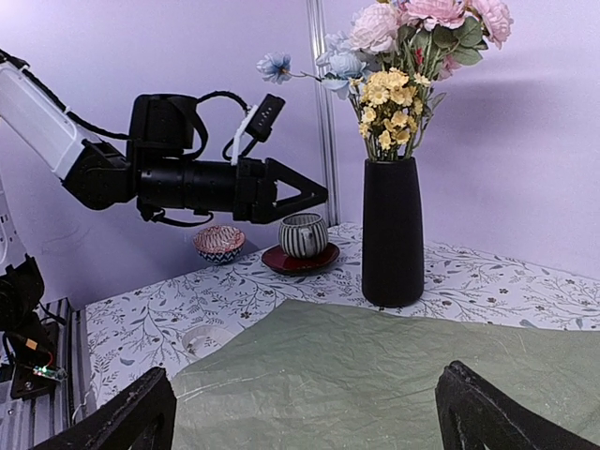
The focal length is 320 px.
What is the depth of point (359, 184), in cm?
83.9
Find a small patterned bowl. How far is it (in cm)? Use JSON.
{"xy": [209, 241], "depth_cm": 72.3}
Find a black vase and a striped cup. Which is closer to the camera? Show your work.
Black vase: at (392, 216), depth ≈ 41.4 cm
Striped cup: at (303, 232), depth ≈ 60.8 cm
Comparison: 41.4 < 60.8
Answer: black vase
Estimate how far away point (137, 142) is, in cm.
28.8
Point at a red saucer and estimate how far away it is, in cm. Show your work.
Location: (276, 260)
Edge pixels: (263, 261), (336, 257)
Size in the image = √((336 − 263)² + (261 − 257)²) = 73 px
Physical size ≈ 14.7 cm
Distance = focal length × physical size ÷ size in the image = 320 × 14.7 ÷ 73 = 64.4 cm
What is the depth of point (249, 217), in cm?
32.6
